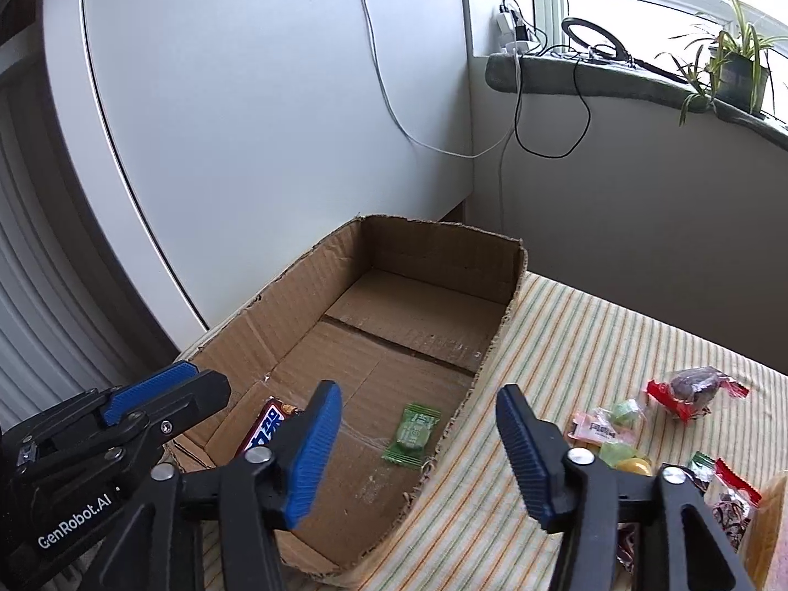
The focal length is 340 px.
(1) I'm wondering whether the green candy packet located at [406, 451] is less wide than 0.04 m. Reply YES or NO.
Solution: YES
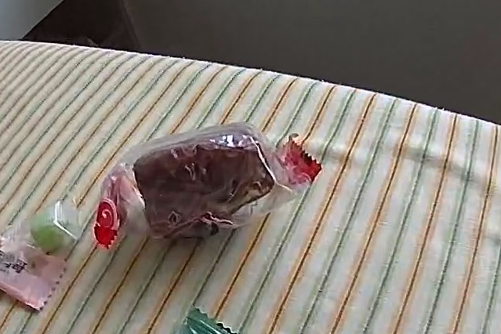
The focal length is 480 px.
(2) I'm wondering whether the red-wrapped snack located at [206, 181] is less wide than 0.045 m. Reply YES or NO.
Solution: YES
